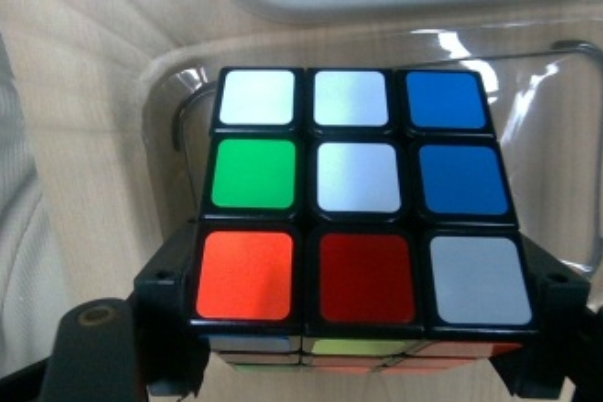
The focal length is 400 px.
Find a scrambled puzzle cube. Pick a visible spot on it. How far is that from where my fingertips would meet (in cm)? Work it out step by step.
Where the fingertips would meet: pixel (331, 243), depth ≈ 11.2 cm
Scrambled puzzle cube: pixel (356, 197), depth ≈ 7.5 cm
Forward = object depth − fingertip depth = 7.5 − 11.2 = -3.7 cm
Right of the fingertips ≈ 0.2 cm
Down from the fingertips ≈ -1.1 cm
Distance = √(forward² + right² + down²) = √((-3.7)² + 0.2² + (-1.1)²) = 3.9 cm
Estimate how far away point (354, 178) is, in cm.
7.7
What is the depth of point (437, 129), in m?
0.08
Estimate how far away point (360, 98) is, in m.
0.09
